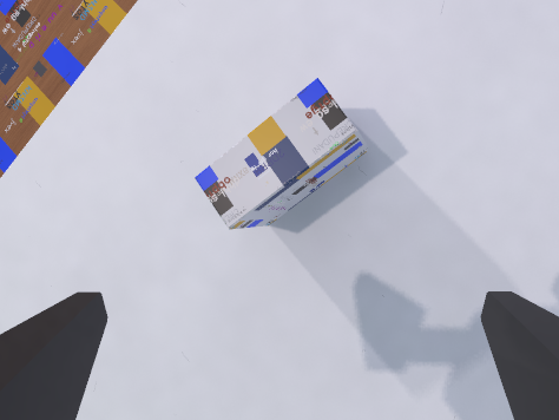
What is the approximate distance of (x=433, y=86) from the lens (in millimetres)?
234

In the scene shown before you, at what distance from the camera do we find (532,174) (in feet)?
0.725

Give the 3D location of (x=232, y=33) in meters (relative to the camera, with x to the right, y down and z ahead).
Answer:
(-0.027, -0.103, 0.265)

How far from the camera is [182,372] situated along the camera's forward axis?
0.273m

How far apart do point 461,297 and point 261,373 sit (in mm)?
117

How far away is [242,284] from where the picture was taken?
0.862 ft

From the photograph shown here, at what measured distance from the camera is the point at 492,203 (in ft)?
0.741

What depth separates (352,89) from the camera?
9.67 inches

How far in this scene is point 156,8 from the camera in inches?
11.00

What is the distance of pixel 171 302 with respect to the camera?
27.5 cm

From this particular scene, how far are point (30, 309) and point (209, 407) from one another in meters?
0.138

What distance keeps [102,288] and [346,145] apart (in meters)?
0.185

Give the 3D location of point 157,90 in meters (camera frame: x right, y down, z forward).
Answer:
(-0.075, -0.074, 0.279)
